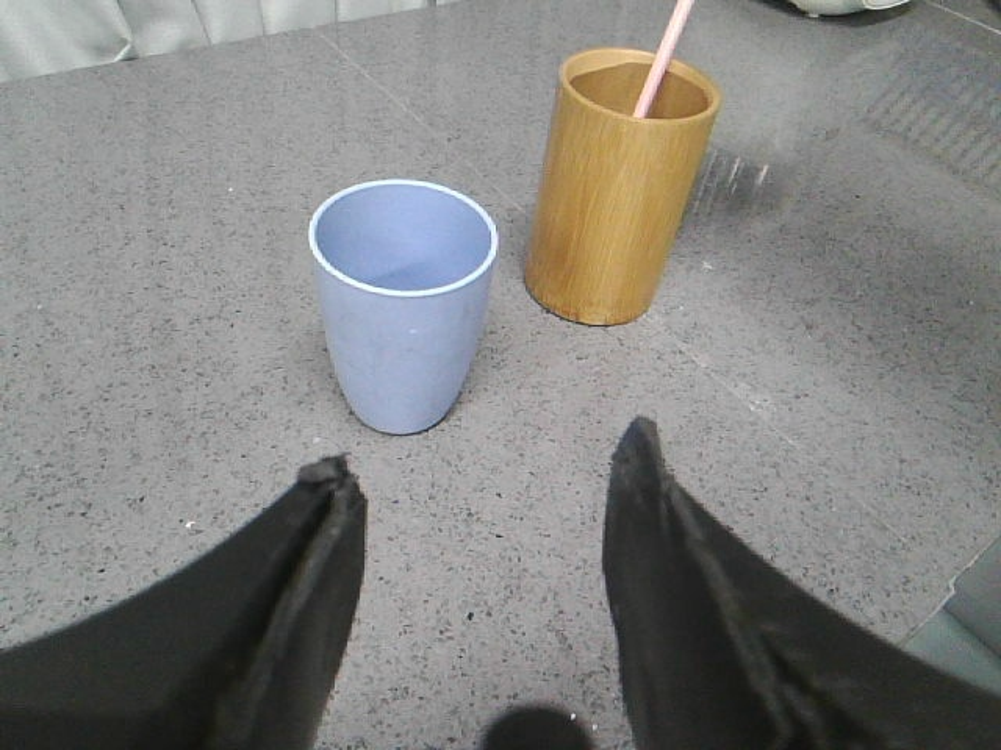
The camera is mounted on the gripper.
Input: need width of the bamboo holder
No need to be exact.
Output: Roughly 76 mm
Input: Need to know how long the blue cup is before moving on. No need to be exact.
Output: Roughly 119 mm
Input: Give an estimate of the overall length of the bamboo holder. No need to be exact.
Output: Roughly 150 mm
